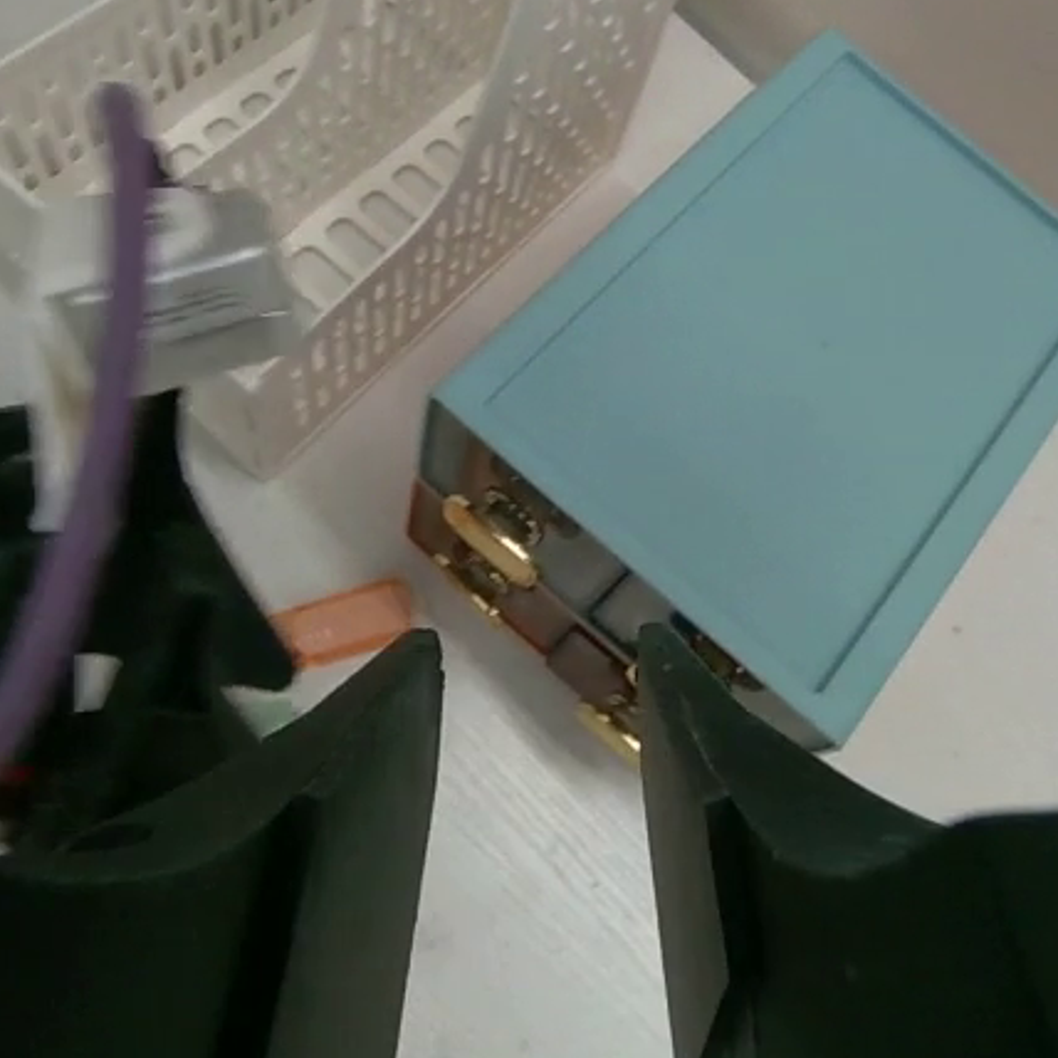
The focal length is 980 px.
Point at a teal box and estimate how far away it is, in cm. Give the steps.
Location: (784, 389)
Edge pixels: (598, 239), (998, 503)
Span in the image = √((998 − 598)² + (503 − 239)²) = 479 px
True span ≈ 15.9 cm
Distance from the camera = focal length × true span ÷ span in the image = 980 × 15.9 ÷ 479 = 32.5 cm
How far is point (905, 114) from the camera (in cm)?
37.4
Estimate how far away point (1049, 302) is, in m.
0.359
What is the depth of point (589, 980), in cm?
38.7
